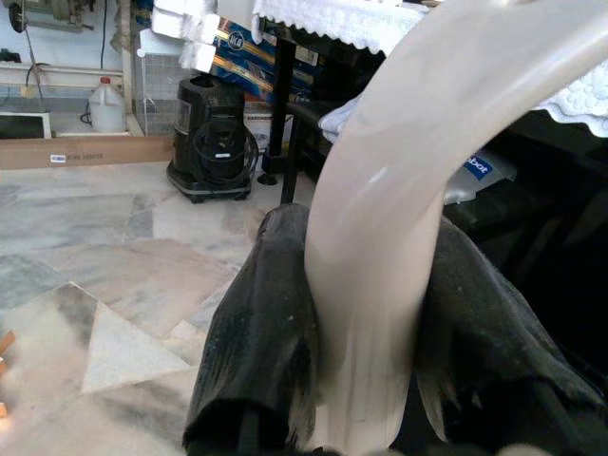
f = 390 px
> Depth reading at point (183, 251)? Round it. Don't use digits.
One hundred fifteen centimetres.
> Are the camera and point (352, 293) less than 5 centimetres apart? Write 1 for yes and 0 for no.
0
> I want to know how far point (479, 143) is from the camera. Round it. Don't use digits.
Seven centimetres.
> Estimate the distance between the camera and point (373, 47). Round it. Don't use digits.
Ninety-six centimetres.
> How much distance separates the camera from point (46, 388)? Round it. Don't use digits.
Seventy-five centimetres.
